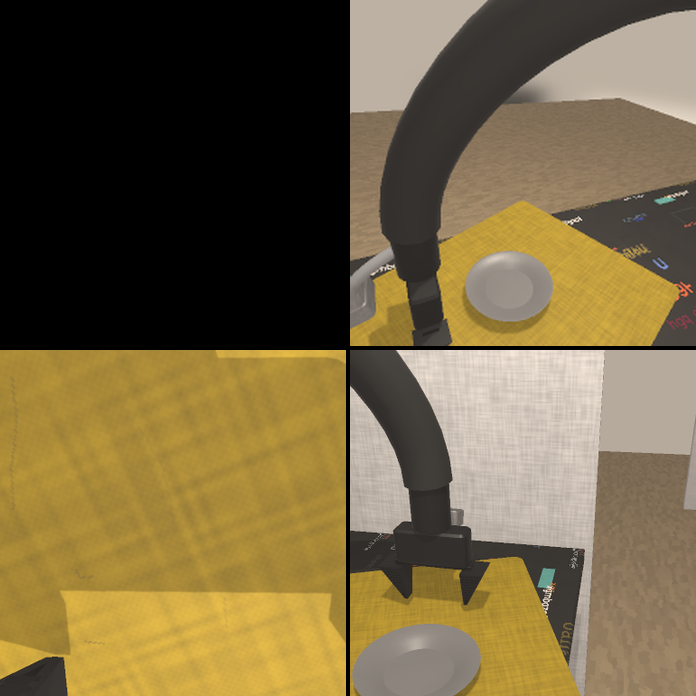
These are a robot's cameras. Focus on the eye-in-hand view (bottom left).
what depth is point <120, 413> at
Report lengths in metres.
Approx. 0.094 metres

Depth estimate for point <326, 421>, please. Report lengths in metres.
Approx. 0.092 metres

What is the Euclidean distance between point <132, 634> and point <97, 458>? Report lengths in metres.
Approx. 0.052 metres

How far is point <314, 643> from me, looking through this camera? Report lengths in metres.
Approx. 0.110 metres

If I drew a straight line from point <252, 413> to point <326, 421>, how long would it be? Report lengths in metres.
Approx. 0.018 metres

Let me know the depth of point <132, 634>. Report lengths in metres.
Approx. 0.112 metres

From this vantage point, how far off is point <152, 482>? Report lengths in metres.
Approx. 0.099 metres

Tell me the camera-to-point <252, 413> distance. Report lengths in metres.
Approx. 0.092 metres

